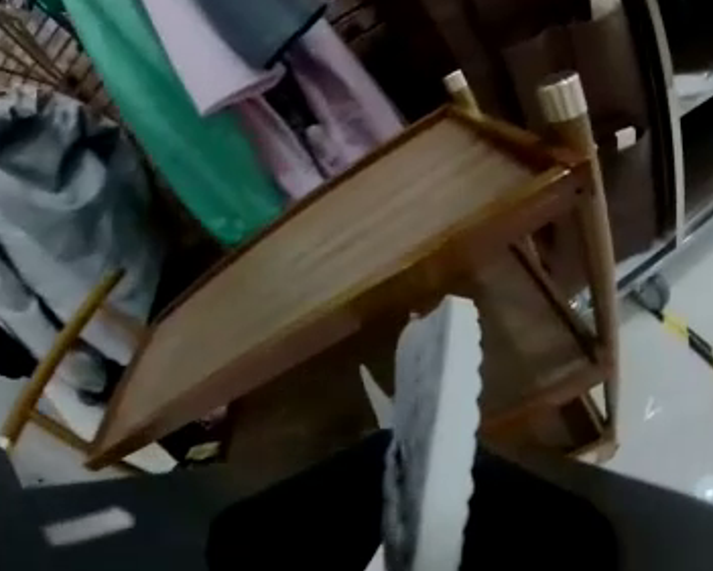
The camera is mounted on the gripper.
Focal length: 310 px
Prompt: camera-to-point (663, 135) minus camera-to-point (437, 269), in centimetres?
Response: 17.8 cm

Prompt: Depth to point (242, 248), please. (Unit: centimetres)
Response: 47.4 cm

Prompt: Which of point (681, 315) and point (675, 116) is the camera farther from?
Response: Point (681, 315)

Prompt: Estimate the true distance between point (567, 265) and point (681, 315). (Unit: centimetres)
Response: 41.4 cm

